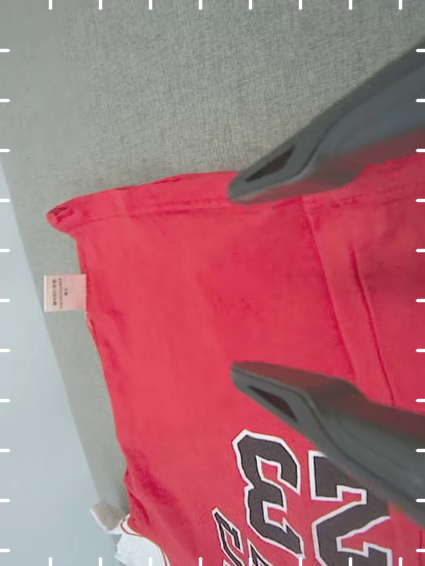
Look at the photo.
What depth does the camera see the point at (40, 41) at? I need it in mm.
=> 275 mm
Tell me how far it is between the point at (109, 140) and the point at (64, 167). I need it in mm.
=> 64 mm
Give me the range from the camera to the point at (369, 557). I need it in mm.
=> 210 mm
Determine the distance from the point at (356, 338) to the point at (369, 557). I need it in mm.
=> 129 mm
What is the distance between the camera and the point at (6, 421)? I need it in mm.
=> 598 mm
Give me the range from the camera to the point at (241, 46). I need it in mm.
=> 170 mm
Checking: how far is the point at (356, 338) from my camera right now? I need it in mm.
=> 172 mm
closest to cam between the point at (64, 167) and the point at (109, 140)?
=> the point at (109, 140)
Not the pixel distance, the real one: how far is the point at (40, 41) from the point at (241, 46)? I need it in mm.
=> 182 mm
